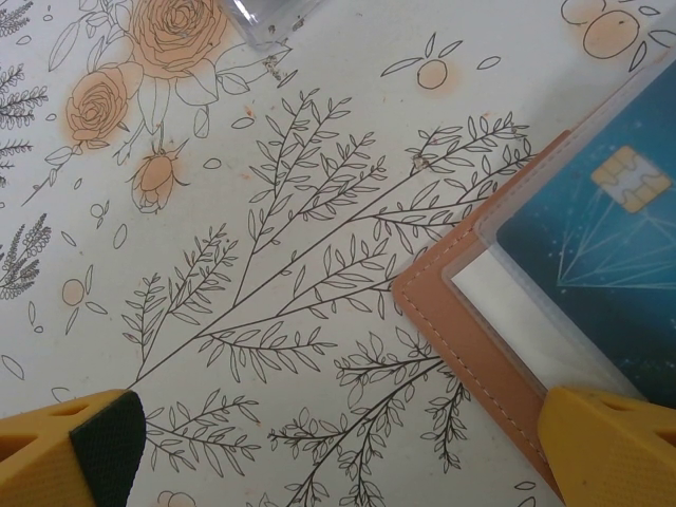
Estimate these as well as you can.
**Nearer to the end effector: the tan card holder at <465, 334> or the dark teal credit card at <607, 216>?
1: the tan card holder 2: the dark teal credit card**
1

